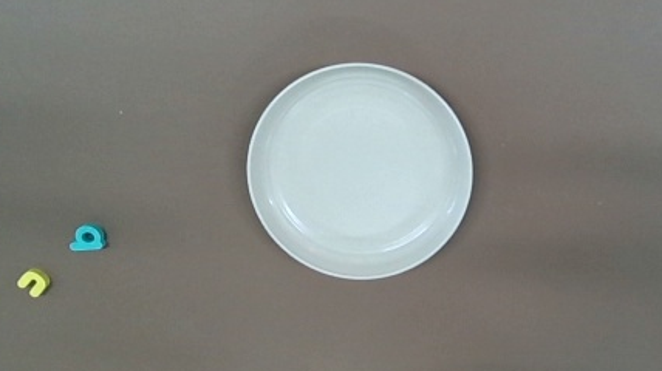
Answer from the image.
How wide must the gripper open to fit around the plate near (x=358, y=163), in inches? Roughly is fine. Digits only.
8
